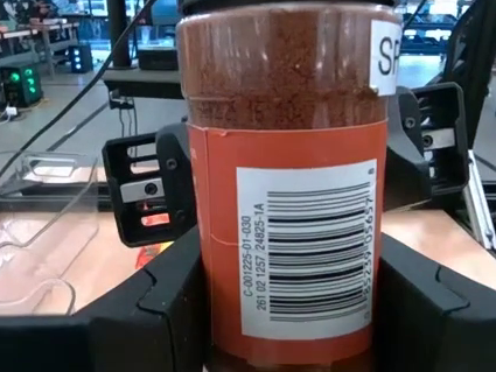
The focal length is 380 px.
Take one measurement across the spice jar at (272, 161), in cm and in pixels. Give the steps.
Actual span: about 3.7 cm
Edge pixels: (193, 161), (384, 161)
Apparent span = 384 - 193 = 191 px
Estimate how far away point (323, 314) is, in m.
0.069
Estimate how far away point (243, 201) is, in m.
0.067
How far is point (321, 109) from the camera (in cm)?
6.3
